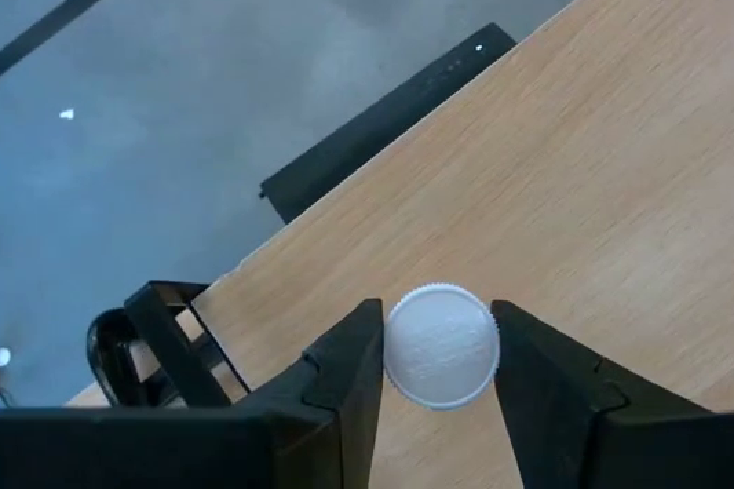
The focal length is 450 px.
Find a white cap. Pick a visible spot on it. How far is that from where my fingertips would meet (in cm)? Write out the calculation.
Where the fingertips would meet: pixel (445, 323), depth ≈ 11.0 cm
White cap: pixel (442, 332), depth ≈ 9.6 cm
Forward = object depth - fingertip depth = 9.6 - 11.0 = -1.4 cm
Right of the fingertips ≈ -0.2 cm
Down from the fingertips ≈ 0.0 cm
Total distance = √(forward² + right² + down²) = √((-1.4)² + (-0.2)² + 0.0²) = 1.4 cm
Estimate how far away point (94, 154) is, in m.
1.161
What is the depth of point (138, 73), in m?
1.181
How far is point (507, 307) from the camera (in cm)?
10.0
